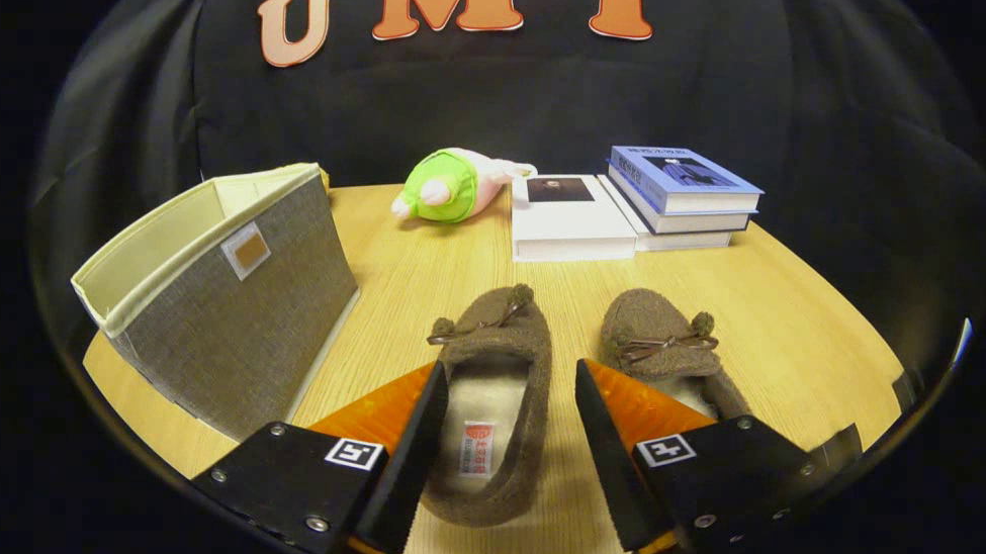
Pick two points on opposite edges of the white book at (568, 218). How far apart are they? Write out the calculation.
Physical size ~ 16.3 cm
Edges: (512, 218), (624, 218)
Size in the image = 624 - 512 = 112 px
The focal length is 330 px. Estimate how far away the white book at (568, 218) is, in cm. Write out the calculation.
Depth = focal length * physical size / size in the image = 330 * 16.3 / 112 = 48.0 cm
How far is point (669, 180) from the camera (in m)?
0.41
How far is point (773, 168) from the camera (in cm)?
72.2
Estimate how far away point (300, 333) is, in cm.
23.4
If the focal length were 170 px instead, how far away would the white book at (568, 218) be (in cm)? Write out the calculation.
Depth = focal length * physical size / size in the image = 170 * 16.3 / 112 = 24.7 cm
